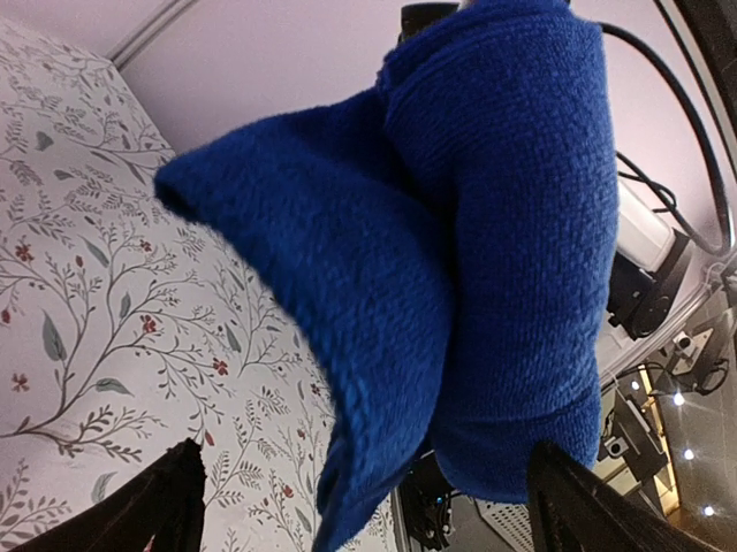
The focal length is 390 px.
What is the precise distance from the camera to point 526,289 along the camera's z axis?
69mm

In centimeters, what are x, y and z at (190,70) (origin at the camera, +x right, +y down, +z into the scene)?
(-27.9, -31.9, 53.0)

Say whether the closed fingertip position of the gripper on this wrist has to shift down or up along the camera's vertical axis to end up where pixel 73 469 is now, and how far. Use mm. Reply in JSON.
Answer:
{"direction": "down", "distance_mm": 41}

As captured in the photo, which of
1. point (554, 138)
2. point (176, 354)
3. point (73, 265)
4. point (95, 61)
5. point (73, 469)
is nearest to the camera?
point (554, 138)

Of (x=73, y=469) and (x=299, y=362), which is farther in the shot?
(x=299, y=362)

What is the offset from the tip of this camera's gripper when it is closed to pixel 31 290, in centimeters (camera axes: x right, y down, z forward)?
(-19.1, -4.0, 7.4)

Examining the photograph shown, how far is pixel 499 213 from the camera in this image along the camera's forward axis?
0.219ft

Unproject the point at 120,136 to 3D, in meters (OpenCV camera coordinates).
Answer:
(-0.282, -0.154, 0.374)

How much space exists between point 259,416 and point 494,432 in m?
0.263

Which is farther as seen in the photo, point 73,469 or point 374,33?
point 374,33

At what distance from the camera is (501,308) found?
7.2 centimetres

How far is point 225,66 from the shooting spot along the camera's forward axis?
1.748ft

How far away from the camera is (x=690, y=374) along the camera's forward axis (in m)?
0.617

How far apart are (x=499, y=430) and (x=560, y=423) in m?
0.016

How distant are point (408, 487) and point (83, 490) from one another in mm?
404

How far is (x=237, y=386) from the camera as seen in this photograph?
0.310m

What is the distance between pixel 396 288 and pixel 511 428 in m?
0.054

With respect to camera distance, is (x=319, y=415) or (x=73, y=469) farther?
(x=319, y=415)

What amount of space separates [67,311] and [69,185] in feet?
0.412

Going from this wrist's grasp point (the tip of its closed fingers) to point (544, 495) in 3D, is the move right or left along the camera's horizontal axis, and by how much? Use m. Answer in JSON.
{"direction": "right", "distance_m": 0.045}

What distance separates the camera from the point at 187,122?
54.9 centimetres

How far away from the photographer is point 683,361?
25.34 inches

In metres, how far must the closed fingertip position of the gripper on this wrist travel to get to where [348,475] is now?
0.040

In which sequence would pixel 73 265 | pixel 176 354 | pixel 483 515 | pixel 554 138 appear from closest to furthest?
1. pixel 554 138
2. pixel 73 265
3. pixel 176 354
4. pixel 483 515

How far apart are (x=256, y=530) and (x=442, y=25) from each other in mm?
273

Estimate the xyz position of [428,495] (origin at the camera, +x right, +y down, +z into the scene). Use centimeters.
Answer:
(8.2, 29.1, 44.6)

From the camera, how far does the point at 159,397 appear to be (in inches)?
8.65
